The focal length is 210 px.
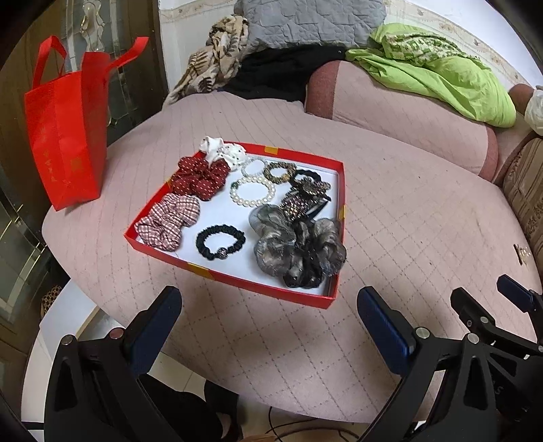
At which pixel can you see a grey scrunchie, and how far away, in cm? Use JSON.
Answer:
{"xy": [299, 252], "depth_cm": 19.8}

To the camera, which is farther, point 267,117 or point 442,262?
point 267,117

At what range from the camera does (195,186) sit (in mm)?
294

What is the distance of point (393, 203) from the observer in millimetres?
332

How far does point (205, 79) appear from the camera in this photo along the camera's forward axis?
2.185ft

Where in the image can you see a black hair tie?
(220, 242)

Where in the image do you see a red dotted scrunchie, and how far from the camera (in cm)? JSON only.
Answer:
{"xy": [200, 177], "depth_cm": 30.3}

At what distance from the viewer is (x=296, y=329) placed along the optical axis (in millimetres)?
196

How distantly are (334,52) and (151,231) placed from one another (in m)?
0.815

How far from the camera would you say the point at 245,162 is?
0.371m

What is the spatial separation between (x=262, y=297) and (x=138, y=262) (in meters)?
0.175

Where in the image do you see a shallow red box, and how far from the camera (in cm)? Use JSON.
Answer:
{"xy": [238, 282], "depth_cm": 21.3}

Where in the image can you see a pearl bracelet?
(253, 192)

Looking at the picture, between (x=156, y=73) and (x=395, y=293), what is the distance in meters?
1.401

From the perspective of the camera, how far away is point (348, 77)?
52.2cm

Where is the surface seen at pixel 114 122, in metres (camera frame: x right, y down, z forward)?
(-0.800, -0.536, 0.747)

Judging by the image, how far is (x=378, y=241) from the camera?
0.905ft

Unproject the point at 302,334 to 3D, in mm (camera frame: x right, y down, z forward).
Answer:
(32, 109, 193)

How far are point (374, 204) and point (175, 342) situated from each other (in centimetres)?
35.6

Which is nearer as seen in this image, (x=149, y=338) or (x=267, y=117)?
(x=149, y=338)

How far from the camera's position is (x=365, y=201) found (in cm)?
33.3

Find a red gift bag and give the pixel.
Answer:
(68, 136)

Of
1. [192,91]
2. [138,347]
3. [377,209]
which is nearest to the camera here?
[138,347]
